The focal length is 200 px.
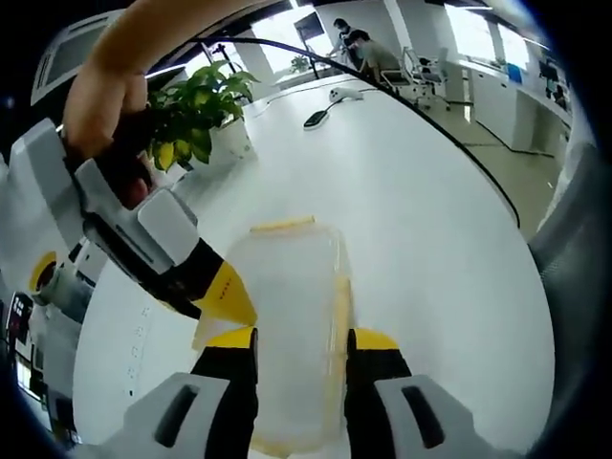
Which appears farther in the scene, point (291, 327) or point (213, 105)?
point (213, 105)

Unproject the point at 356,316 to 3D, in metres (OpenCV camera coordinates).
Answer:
(0.051, 0.075, 0.177)

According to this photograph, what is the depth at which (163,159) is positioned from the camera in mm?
335

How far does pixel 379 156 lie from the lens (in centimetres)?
32.0

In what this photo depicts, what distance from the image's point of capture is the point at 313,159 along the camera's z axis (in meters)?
0.381

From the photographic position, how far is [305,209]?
0.293 metres

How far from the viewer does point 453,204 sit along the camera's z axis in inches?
8.21

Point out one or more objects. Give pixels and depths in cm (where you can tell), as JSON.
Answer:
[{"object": "white table", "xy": [430, 220], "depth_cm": 20.9}, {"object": "potted plant", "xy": [197, 110], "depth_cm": 33.8}, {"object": "clear container", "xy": [287, 316]}]

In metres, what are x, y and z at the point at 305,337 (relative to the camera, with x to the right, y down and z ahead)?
(0.003, 0.094, 0.175)

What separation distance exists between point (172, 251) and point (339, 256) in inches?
7.10

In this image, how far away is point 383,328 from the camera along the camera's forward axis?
0.160 m

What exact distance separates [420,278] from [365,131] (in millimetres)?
358

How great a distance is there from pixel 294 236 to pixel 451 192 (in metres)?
0.232

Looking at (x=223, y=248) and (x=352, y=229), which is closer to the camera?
(x=352, y=229)

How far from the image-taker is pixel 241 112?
0.433 metres

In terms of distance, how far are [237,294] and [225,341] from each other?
3.0 cm

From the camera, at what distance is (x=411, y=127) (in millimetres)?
355

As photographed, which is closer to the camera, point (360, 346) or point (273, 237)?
point (360, 346)
